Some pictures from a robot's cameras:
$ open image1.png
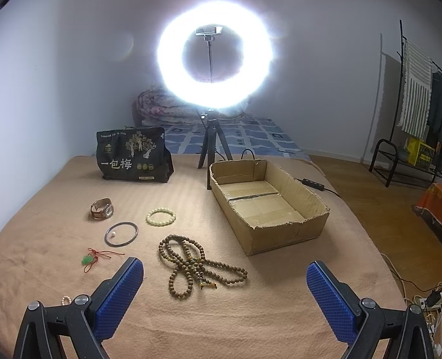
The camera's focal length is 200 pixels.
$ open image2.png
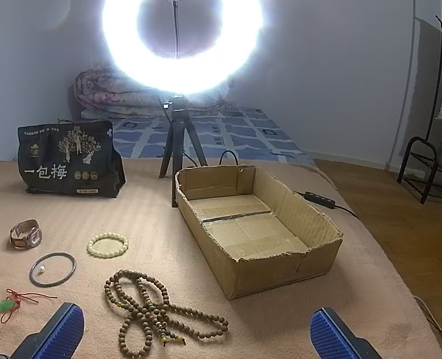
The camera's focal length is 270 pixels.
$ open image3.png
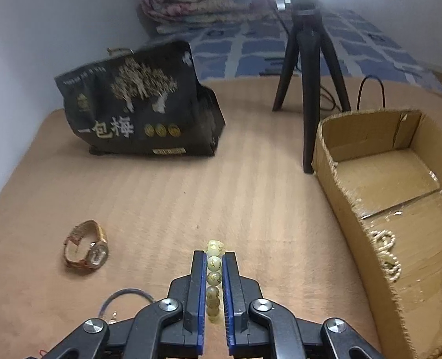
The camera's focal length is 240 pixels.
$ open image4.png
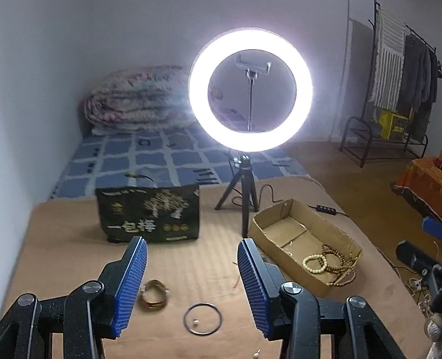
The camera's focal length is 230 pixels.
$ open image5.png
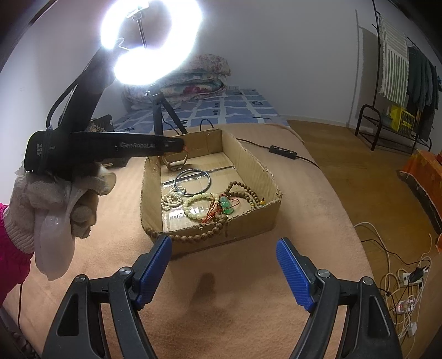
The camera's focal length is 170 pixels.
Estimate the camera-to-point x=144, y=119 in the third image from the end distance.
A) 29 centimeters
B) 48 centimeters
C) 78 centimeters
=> A
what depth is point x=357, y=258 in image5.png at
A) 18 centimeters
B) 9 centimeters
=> A
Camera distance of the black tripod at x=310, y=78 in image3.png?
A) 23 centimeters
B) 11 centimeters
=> A
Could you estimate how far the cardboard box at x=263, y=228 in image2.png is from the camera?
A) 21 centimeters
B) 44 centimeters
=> B
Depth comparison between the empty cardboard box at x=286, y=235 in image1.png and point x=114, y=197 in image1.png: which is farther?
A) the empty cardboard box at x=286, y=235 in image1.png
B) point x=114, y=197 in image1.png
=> B
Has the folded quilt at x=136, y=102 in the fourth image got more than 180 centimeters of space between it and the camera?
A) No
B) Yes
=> A
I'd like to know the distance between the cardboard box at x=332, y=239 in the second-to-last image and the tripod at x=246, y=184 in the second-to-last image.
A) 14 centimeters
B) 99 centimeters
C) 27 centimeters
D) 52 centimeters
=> C
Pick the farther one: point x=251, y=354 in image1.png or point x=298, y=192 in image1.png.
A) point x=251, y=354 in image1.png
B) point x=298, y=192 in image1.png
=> B
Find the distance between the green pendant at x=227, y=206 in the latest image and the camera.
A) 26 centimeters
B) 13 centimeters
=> A
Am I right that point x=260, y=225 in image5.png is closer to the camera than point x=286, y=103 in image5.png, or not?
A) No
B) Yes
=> B
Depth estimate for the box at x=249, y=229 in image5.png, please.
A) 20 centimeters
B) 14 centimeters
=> A
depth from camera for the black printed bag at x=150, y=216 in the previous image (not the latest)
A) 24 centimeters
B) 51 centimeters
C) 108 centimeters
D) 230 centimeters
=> B
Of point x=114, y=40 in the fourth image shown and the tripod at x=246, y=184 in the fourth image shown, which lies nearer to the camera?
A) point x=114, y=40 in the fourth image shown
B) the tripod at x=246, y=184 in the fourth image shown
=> B
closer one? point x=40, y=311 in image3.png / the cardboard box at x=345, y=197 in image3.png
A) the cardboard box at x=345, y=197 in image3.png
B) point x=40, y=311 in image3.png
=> A
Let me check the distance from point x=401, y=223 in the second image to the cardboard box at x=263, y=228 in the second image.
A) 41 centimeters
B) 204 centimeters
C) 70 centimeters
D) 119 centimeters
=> D
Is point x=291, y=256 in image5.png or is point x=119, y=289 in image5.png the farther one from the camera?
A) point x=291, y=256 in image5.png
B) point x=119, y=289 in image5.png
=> A
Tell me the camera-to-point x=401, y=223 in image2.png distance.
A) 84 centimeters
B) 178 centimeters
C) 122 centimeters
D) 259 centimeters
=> C
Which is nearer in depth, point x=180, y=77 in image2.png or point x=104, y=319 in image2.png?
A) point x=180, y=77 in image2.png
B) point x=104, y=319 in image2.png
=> B
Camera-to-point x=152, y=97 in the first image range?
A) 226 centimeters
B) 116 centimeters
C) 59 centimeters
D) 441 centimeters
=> B
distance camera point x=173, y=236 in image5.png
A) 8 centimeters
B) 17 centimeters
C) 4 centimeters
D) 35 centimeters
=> B
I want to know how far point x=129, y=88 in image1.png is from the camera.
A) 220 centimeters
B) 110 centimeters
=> B
